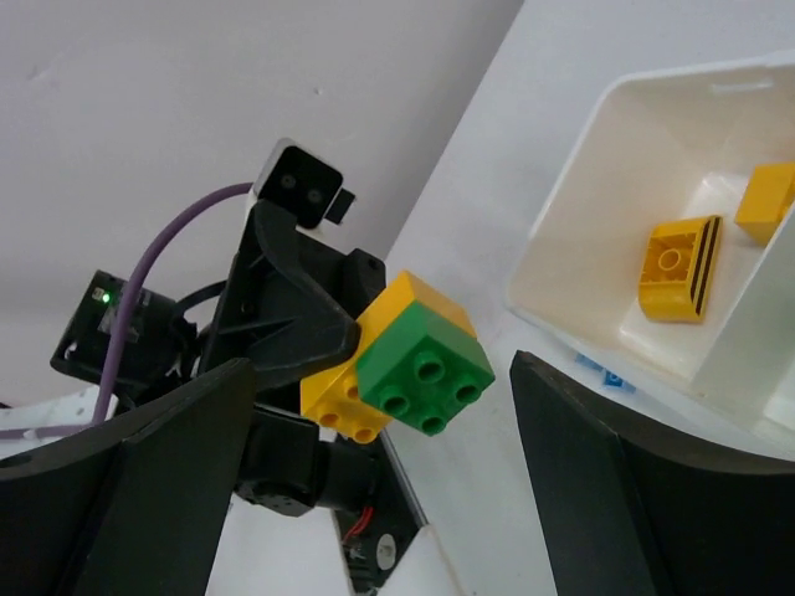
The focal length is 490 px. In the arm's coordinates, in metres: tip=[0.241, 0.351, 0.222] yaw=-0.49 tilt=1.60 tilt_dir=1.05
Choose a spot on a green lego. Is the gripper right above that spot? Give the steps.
Green lego: pixel (424, 371)
Where the gripper would land: (384, 365)
Gap right in the picture: about 0.007 m
Gap up in the picture: about -0.003 m
Picture right, in the arm's axes = (cos(yaw), sin(yaw)) = (cos(-0.49), sin(-0.49)) = (0.882, -0.471)
Picture up, in the arm's axes = (-sin(yaw), cos(yaw)) = (0.471, 0.882)
Move = gap right * picture right + gap up * picture up = 0.007 * (0.882, -0.471) + (-0.003) * (0.471, 0.882) = (0.005, -0.006) m
New position = tip + move = (0.241, 0.351) + (0.005, -0.006) = (0.246, 0.345) m
Length of the move = sqrt(0.005^2 + (-0.006)^2) = 0.008 m
Lined up (within 0.02 m)? 0.008 < 0.02, so yes
